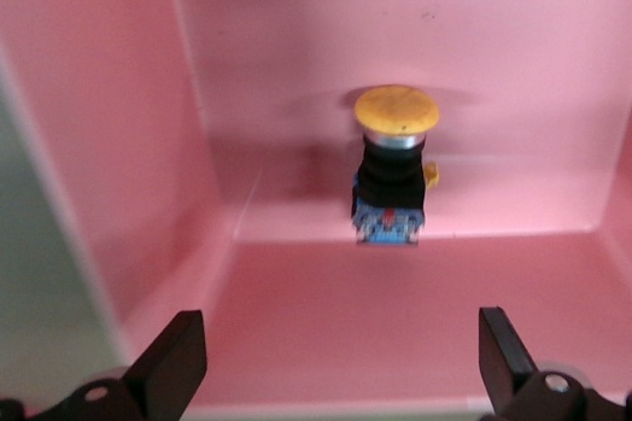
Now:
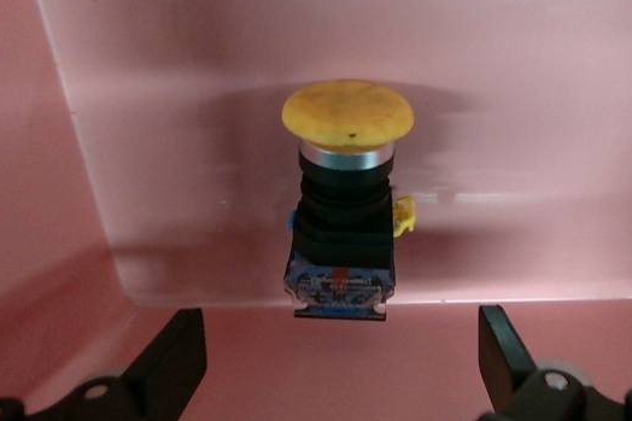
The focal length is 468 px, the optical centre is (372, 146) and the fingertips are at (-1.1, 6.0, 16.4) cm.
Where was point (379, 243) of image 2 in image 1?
[414, 193]
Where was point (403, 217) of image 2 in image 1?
[430, 176]
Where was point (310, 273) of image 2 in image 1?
[370, 212]
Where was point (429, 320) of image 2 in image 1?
[446, 247]
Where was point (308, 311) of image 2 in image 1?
[366, 240]
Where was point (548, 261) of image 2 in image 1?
[528, 205]
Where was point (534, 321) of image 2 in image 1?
[518, 249]
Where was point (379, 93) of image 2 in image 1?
[416, 96]
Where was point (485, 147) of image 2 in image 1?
[486, 128]
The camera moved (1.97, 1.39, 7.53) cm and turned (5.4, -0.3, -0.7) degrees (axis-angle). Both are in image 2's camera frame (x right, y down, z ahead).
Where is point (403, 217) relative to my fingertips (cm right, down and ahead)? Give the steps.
Same point in image 1: (430, 176)
Lens distortion: small
With the camera's turn undone = (430, 176) rotated by (-5.4, 0.3, 0.7) degrees = (432, 221)
Disparity in x = 432 − 403 = 29 px
Pixels from centre = 432 − 372 = 60 px
Depth = (focal length × move right − pixels from centre × move ahead) ÷ disparity = (468 × 1.97 − 60 × 7.53) ÷ 29 = (921.96 − 451.8) ÷ 29 = 470.16 ÷ 29 = 16.2 cm
Right of the camera = (x − centre x) × depth ÷ focal length = (403 − 372) × 16.2 ÷ 468 = 1.1 cm
Down from the camera = (y − centre y) × depth ÷ focal length = (217 − 146) × 16.2 ÷ 468 = 2.5 cm
From the fingertips = (right, down, depth) − fingertips = (1.1, 2.5, 16.2) − (-1.1, 6.0, 16.4) = (2.2, -3.5, -0.2) cm
Is that point where the fingertips would close? no
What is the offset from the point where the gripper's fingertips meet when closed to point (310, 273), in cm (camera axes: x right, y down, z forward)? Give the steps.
Same point in image 1: (370, 212)
Lens distortion: small
With the camera's turn undone = (370, 212) rotated by (-5.4, 0.3, 0.7) degrees = (371, 258)
Disparity in x = 371 − 310 = 61 px
Pixels from centre = 371 − 372 = -1 px
Depth = (focal length × move right − pixels from centre × move ahead) ÷ disparity = (468 × 1.97 − (-1) × 7.53) ÷ 61 = (921.96 − (-7.53)) ÷ 61 = 929.49 ÷ 61 = 15.2 cm
Right of the camera = (x − centre x) × depth ÷ focal length = (310 − 372) × 15.2 ÷ 468 = -2.0 cm
Down from the camera = (y − centre y) × depth ÷ focal length = (273 − 146) × 15.2 ÷ 468 = 4.1 cm
From the fingertips = (right, down, depth) − fingertips = (-2.0, 4.1, 15.2) − (-1.1, 6.0, 16.4) = (-0.9, -1.9, -1.2) cm
Is that point where the fingertips would close? no
